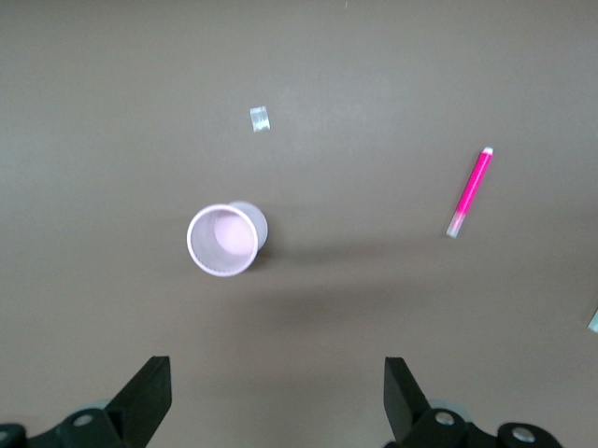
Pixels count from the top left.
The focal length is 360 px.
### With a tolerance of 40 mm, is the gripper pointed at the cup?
No.

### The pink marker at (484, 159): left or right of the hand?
Right.

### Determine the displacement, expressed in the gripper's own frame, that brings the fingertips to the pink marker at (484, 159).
Right by 257 mm, up by 127 mm, forward by 336 mm.

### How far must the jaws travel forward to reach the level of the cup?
358 mm.

